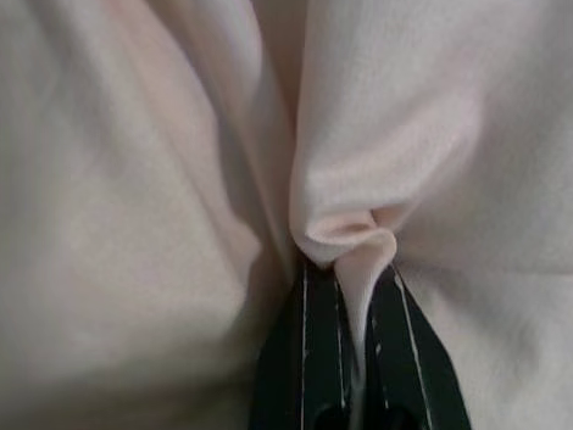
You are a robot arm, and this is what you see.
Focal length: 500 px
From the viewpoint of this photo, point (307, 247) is 3.0 inches away.
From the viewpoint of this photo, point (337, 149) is 2.9 inches away.
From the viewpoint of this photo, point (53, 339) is 3.0 inches away.
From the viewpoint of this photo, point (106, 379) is 3.1 inches away.
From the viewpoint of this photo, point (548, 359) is 3.7 inches away.
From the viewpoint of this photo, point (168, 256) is 3.1 inches away.
